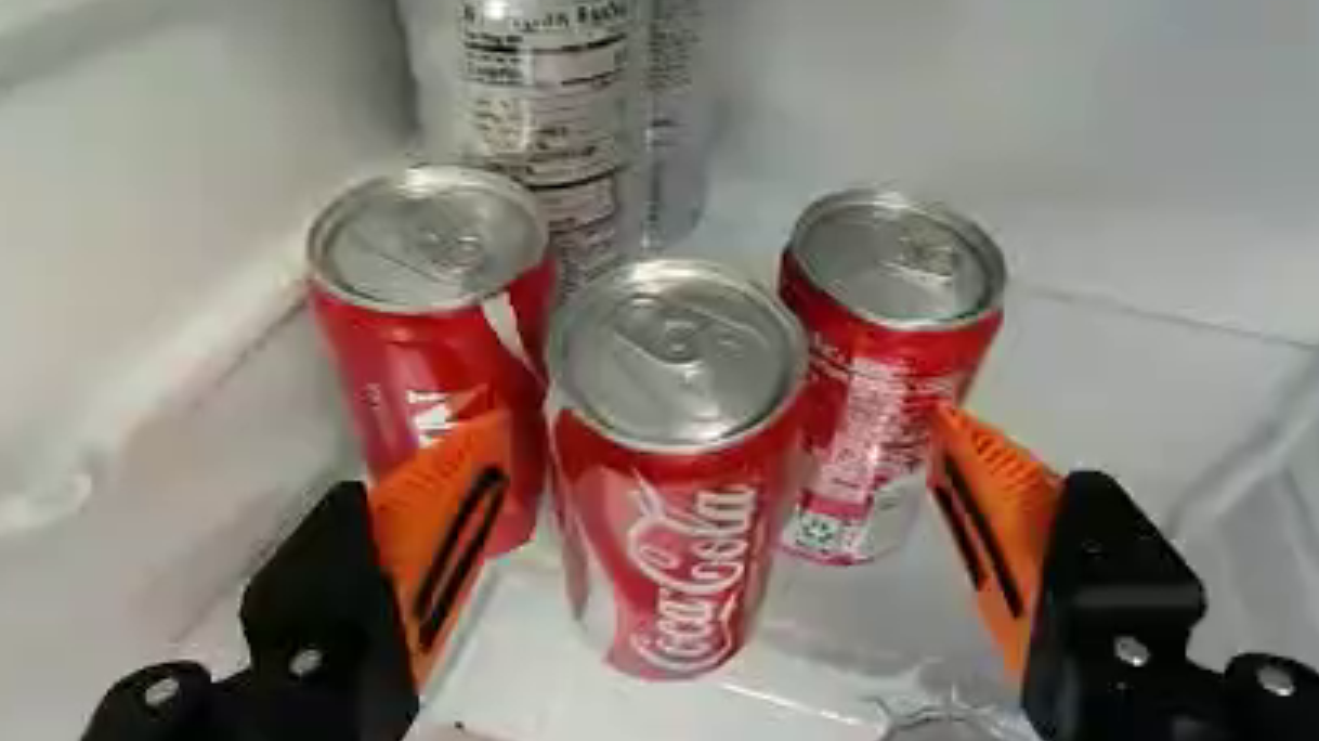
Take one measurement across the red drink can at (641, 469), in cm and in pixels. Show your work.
Physical size ≈ 5.1 cm
Edge pixels: (553, 469), (800, 469)
Size in pixels = 800 - 553 = 247 px
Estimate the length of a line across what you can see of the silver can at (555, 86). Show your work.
Physical size ≈ 6.0 cm
Edge pixels: (417, 86), (641, 86)
Size in pixels = 641 - 417 = 224 px
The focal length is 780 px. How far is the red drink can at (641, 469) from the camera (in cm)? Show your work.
Depth = focal length * physical size / size in pixels = 780 * 5.1 / 247 = 16.1 cm
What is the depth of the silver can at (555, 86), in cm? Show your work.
Depth = focal length * physical size / size in pixels = 780 * 6.0 / 224 = 20.9 cm
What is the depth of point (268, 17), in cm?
17.7
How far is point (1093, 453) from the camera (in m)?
0.417
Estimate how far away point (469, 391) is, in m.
0.183
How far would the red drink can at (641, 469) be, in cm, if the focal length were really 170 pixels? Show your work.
Depth = focal length * physical size / size in pixels = 170 * 5.1 / 247 = 3.5 cm
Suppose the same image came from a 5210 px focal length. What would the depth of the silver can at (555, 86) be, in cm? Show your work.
Depth = focal length * physical size / size in pixels = 5210 * 6.0 / 224 = 139.6 cm
